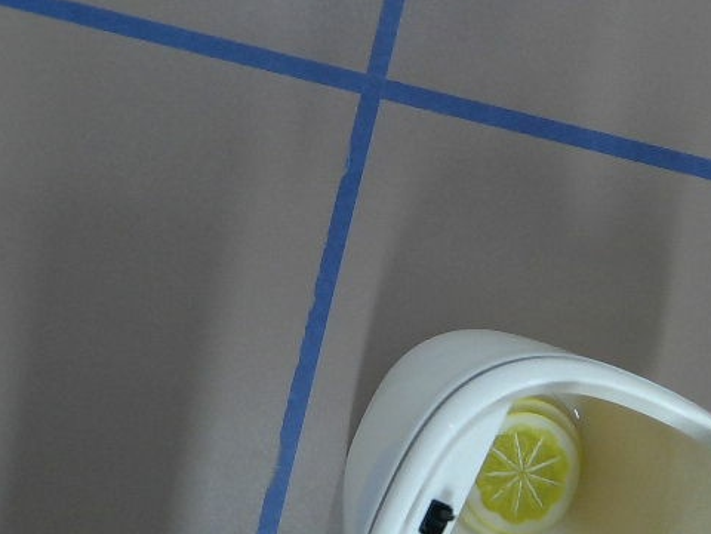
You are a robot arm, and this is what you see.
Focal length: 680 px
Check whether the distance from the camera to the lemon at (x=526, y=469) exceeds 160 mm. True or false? True.
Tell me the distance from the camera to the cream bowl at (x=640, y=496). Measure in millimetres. 312 mm.
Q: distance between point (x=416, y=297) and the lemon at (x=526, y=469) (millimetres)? 100 mm.
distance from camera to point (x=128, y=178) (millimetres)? 335 mm.
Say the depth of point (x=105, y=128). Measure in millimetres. 333 mm.
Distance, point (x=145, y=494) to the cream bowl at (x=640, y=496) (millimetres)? 237 mm.
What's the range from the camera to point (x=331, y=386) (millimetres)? 348 mm.
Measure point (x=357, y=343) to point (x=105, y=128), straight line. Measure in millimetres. 165 mm.
